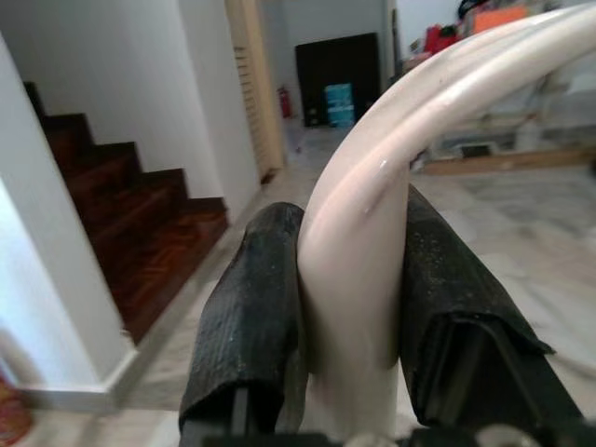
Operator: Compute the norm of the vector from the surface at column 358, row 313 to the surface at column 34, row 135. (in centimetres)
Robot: About 99.2 centimetres
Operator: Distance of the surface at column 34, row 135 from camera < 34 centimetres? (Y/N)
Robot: N
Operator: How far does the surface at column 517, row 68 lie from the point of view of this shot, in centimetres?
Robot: About 8.9 centimetres
